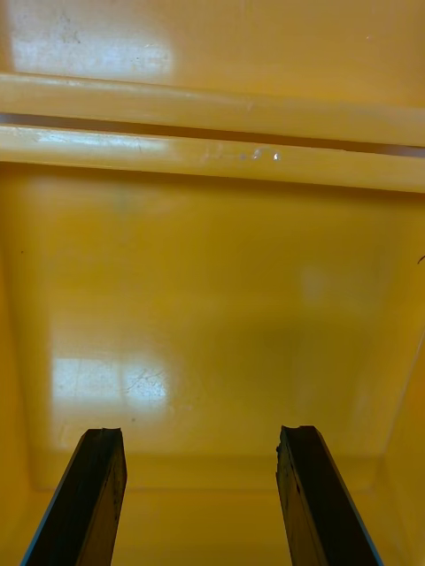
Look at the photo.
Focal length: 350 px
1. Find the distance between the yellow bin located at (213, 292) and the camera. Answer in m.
Around 0.24 meters.
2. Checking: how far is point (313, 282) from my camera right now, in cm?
Maybe 24 centimeters.
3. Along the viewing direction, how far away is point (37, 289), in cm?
Roughly 23 centimeters from the viewpoint.
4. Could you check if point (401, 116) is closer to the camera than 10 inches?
Yes
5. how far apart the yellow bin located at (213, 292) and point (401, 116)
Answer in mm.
144 millimeters
